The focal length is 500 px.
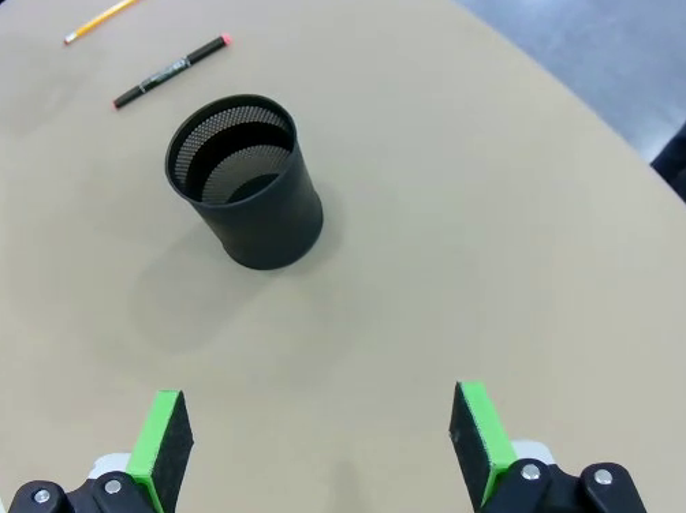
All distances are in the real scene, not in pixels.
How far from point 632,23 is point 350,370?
2.067 meters

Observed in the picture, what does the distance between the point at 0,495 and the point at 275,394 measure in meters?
0.261

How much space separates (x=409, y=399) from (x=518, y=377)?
0.243ft

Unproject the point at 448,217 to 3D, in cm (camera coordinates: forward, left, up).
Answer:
(35.8, -7.8, 2.9)

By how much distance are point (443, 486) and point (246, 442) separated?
0.434 feet

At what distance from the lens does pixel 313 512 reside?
28.8 cm

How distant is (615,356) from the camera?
0.989ft

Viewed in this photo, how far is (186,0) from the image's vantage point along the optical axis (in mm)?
507

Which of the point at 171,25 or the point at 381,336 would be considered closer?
the point at 381,336

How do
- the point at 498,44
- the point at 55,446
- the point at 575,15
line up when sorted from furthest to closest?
1. the point at 575,15
2. the point at 498,44
3. the point at 55,446

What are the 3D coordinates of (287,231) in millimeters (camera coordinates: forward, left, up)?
(323, 36, 17)

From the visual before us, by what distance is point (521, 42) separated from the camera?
164.3cm

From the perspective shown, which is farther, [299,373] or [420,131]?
[420,131]

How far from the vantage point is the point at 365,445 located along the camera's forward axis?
0.302 m

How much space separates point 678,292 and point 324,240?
0.895 ft

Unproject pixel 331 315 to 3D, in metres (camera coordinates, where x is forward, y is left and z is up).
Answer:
(0.340, 0.008, -0.041)

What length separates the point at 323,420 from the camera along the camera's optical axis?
12.28 inches

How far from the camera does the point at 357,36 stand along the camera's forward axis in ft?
1.456

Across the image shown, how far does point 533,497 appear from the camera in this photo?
0.286ft

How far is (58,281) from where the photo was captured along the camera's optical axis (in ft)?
1.243

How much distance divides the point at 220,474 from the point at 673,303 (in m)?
0.344

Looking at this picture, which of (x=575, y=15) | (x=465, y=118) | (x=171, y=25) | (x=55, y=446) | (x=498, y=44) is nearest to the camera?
(x=55, y=446)

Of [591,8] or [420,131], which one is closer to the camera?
[420,131]
